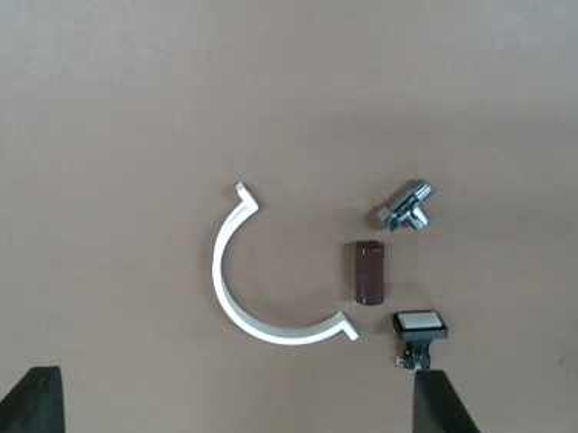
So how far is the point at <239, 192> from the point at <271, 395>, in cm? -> Approx. 23.1cm.
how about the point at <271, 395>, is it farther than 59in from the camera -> No.
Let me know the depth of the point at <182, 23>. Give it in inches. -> Approx. 21.5in.
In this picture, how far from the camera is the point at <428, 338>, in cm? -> Approx. 62.2cm.
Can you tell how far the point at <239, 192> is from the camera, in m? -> Approx. 0.578m.
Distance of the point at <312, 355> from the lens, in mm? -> Approx. 647mm.
